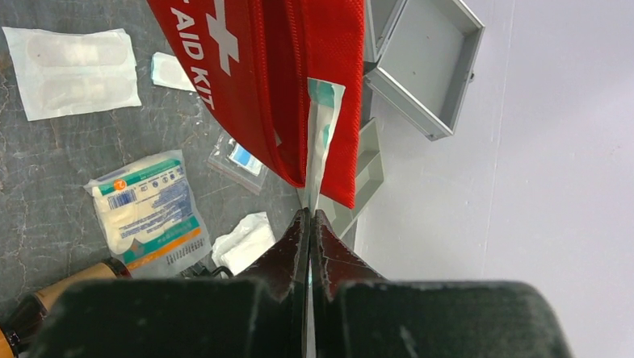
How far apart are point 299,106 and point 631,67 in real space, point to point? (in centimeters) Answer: 61.0 cm
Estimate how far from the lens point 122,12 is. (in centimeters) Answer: 29.9 cm
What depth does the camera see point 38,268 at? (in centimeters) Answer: 26.8 cm
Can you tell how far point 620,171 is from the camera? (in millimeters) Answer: 514 mm
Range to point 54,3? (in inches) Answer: 10.2 in
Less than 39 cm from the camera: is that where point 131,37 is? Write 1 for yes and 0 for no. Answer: 1
